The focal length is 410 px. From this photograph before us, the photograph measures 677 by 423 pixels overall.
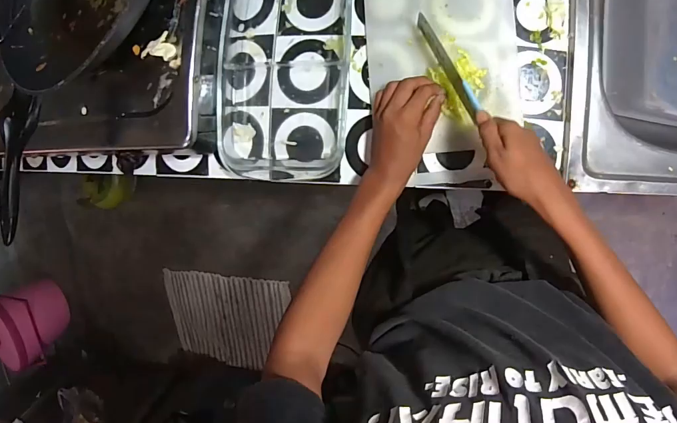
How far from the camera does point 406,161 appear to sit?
1.562 ft

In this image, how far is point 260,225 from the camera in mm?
1493

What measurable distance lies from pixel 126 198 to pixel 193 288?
442 mm

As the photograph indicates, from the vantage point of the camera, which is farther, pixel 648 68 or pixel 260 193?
pixel 260 193

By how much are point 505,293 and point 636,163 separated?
0.314 m

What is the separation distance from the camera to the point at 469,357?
285mm

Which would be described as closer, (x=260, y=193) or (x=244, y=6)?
(x=244, y=6)

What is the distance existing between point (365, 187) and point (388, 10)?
0.779 feet

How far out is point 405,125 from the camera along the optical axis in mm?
463

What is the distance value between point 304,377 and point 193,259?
1.285 m

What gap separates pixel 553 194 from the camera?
0.350 m

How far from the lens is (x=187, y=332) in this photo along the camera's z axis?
63.53 inches

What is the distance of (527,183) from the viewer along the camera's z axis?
363mm

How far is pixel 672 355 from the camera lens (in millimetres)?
275

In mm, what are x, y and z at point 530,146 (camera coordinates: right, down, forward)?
(188, -65, 371)

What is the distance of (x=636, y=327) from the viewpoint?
29.6 cm

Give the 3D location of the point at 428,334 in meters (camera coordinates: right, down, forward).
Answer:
(0.078, 0.114, 0.357)

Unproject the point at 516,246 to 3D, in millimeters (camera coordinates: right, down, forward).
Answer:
(241, 50, 521)

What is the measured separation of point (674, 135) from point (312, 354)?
0.589m

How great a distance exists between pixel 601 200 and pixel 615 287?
110.1cm
